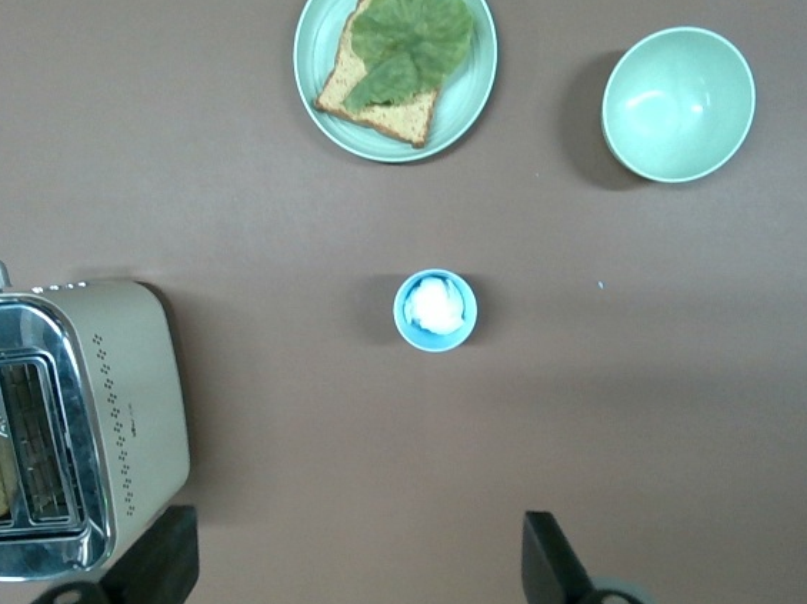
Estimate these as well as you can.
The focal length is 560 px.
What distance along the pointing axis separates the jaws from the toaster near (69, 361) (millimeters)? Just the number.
285
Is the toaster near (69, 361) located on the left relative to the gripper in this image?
Yes
